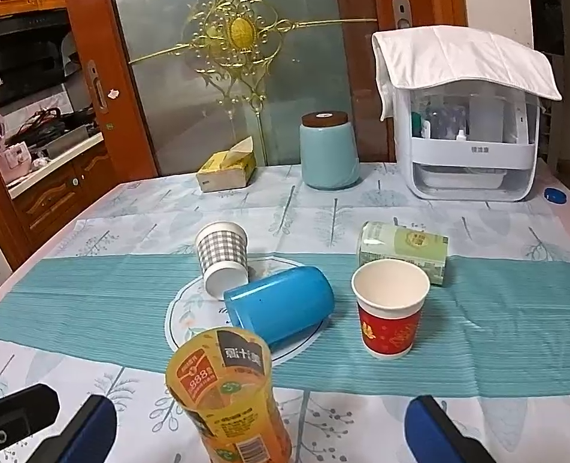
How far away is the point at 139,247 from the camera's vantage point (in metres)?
0.599

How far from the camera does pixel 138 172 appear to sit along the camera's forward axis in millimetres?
951

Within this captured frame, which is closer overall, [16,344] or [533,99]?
[16,344]

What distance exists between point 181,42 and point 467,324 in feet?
2.704

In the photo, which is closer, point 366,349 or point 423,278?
point 423,278

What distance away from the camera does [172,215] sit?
68.5 cm

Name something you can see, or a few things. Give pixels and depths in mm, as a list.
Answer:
- orange plastic cup (235, 412): 177 mm
- red paper cup (390, 307): 288 mm
- checked paper cup (223, 257): 425 mm

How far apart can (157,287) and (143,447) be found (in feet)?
0.827

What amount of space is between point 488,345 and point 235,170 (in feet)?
1.862

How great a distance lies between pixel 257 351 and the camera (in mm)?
209

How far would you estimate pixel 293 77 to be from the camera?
788 mm

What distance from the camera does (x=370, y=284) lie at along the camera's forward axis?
0.329m

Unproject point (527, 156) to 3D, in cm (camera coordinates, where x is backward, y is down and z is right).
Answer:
(-52.0, -14.6, 41.3)

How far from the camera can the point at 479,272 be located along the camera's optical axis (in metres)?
0.424

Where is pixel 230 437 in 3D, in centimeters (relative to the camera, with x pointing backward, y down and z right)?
(-18.8, 11.9, -3.1)

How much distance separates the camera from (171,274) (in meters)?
0.511

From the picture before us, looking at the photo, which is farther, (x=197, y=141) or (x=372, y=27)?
(x=197, y=141)

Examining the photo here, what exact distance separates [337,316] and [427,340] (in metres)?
0.102
